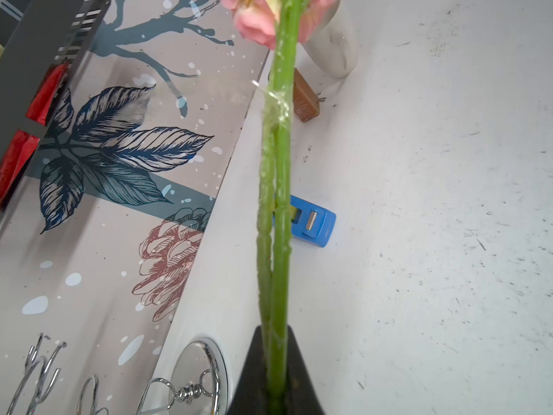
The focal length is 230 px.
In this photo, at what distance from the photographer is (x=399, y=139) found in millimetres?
327

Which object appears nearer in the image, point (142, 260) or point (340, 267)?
point (340, 267)

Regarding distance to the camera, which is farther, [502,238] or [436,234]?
[436,234]

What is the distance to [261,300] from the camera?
0.240 feet

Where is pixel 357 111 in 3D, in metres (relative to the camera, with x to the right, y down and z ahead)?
(0.134, -0.150, 0.388)

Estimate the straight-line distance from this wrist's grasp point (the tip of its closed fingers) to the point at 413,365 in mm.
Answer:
228

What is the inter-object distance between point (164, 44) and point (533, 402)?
725mm

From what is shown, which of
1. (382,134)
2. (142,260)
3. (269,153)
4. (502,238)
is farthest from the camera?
(142,260)

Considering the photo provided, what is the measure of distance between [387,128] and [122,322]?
2.065 feet

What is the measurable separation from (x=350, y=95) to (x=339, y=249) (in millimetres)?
253

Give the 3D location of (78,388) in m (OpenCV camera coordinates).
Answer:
(-0.398, 0.339, 0.465)

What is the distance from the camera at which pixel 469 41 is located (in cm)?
30.8

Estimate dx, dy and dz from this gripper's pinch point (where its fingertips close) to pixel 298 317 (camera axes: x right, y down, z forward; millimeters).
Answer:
(33, 100, 244)

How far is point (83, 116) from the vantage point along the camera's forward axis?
1.389ft

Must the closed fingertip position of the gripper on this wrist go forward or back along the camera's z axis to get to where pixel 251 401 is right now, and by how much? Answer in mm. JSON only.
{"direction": "back", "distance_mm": 35}

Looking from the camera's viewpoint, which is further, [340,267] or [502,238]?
[340,267]

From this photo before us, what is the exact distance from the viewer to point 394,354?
0.256 m

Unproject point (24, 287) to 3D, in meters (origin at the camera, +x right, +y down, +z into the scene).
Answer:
(-0.438, 0.129, 0.397)

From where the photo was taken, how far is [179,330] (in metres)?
0.510

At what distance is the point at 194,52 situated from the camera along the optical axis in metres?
0.544

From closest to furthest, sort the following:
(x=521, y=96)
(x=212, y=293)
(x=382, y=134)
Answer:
(x=521, y=96) < (x=382, y=134) < (x=212, y=293)

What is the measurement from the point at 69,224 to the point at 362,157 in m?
0.533

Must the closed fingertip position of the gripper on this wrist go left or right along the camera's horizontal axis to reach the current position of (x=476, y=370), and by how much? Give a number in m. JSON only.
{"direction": "right", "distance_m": 0.181}

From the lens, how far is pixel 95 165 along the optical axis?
17.54 inches

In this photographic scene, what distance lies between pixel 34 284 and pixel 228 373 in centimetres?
37.2

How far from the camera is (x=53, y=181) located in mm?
407

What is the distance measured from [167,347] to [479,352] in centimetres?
54.7
